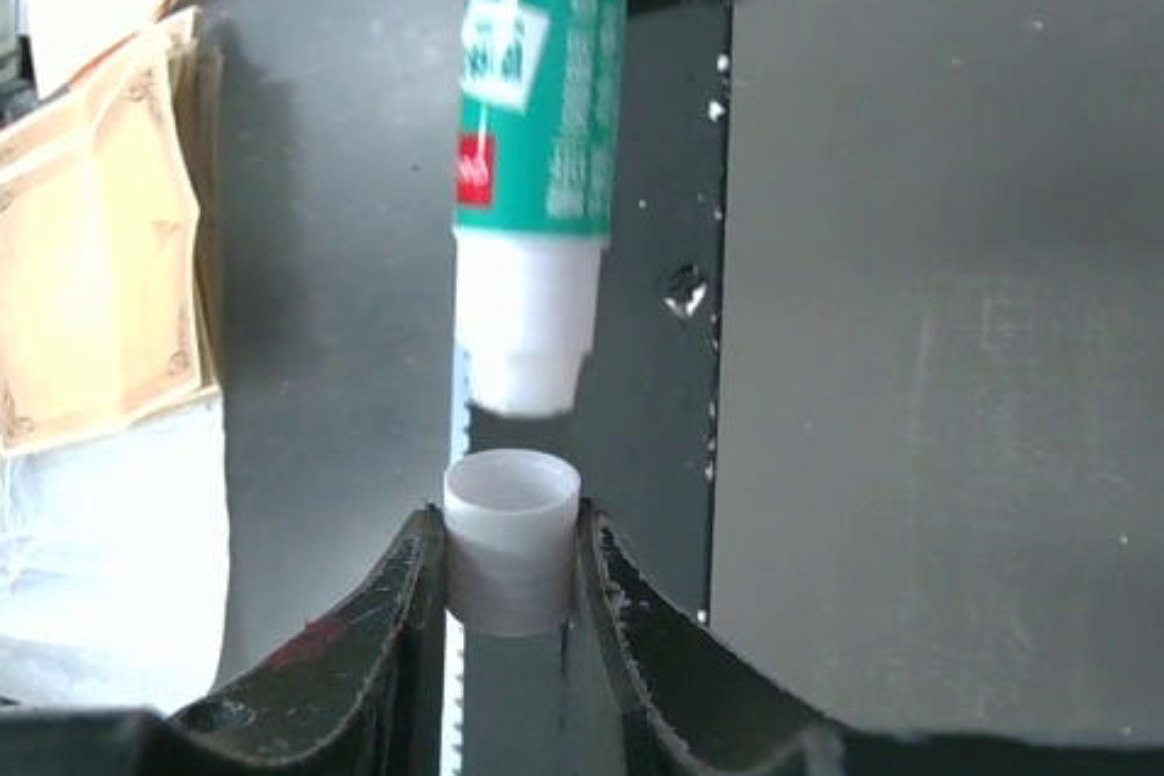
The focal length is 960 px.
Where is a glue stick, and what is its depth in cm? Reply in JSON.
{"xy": [545, 23], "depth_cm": 10.5}
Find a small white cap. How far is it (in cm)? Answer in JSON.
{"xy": [511, 499], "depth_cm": 13.2}
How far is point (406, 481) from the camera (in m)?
0.444
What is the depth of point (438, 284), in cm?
43.1
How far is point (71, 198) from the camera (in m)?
0.592
